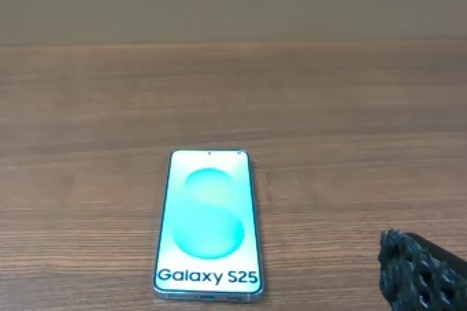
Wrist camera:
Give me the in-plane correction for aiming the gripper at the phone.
Translate 1 inch to the right and 6 inches down.
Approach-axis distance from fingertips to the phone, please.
Something like 6 inches.
